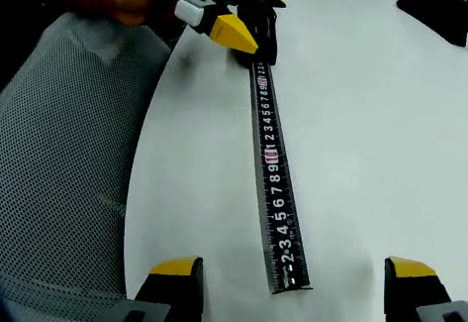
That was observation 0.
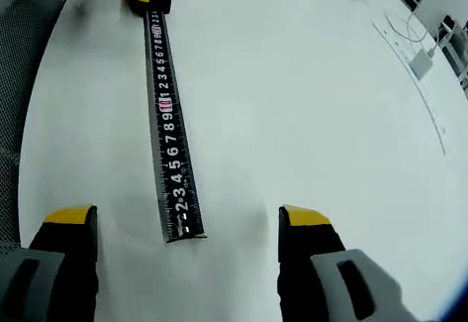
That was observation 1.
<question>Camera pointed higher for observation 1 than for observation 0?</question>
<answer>no</answer>
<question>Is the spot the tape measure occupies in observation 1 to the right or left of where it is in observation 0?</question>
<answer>left</answer>
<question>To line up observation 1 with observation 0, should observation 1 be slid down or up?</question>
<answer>down</answer>
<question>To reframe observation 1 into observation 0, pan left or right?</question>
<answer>left</answer>
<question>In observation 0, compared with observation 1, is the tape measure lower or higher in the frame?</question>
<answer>lower</answer>
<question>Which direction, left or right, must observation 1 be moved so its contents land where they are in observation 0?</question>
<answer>right</answer>
